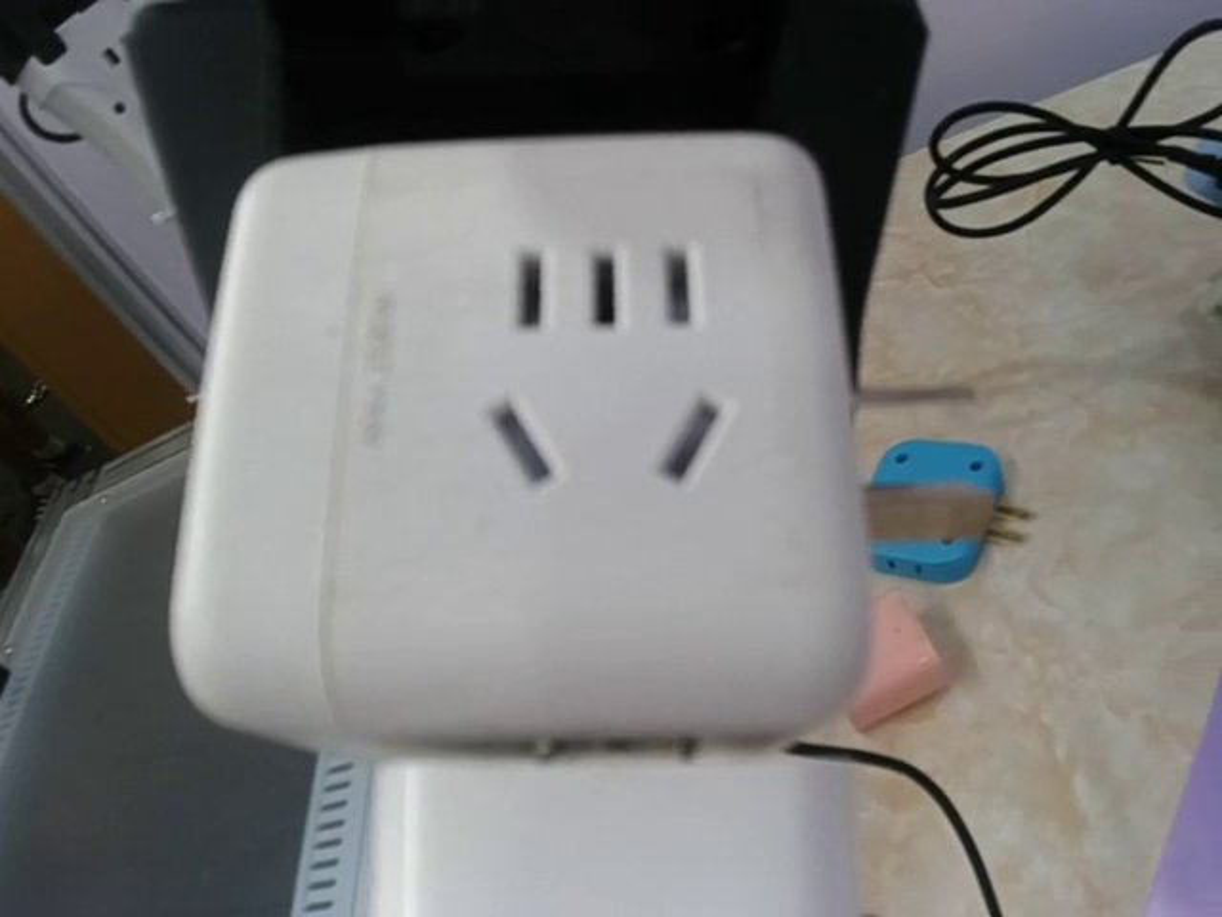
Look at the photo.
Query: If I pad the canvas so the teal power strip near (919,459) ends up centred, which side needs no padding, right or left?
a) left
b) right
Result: a
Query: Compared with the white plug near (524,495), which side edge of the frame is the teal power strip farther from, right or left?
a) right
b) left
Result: b
